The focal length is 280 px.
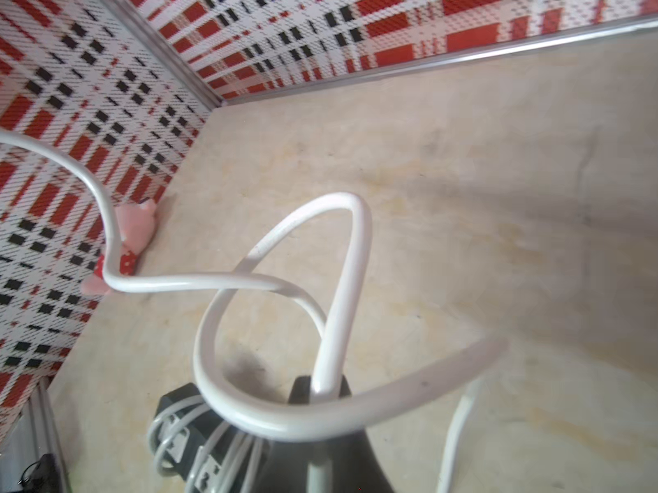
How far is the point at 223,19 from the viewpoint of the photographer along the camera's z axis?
0.518m

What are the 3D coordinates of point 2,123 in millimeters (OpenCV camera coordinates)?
(-604, -212, 480)

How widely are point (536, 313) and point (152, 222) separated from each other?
0.660 metres

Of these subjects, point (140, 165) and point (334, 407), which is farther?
point (140, 165)

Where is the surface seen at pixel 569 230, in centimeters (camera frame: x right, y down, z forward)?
(19.4, -1.2, 23.2)

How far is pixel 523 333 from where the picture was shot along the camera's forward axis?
21.9 centimetres

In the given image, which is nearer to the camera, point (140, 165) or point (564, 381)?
point (564, 381)

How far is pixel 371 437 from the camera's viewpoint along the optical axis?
23.9 centimetres

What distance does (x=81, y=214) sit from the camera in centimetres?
59.5

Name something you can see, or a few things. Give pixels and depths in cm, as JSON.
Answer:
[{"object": "pink plush", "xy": [134, 230], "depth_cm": 54.3}]

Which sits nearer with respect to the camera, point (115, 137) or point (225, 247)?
point (225, 247)

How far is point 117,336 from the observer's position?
0.507 meters

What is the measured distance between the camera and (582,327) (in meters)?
0.205

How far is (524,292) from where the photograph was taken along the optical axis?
23.0 cm

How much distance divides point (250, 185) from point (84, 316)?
536mm

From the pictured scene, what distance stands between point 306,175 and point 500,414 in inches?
13.55

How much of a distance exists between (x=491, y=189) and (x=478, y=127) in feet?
0.257

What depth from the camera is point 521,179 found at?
266 millimetres
